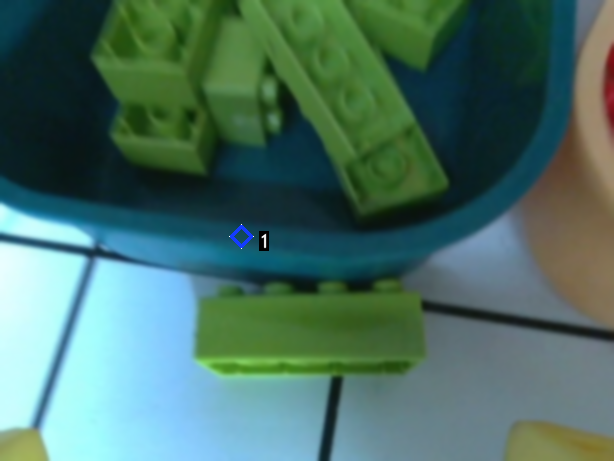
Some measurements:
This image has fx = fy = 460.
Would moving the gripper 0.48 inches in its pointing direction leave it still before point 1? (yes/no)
Yes.
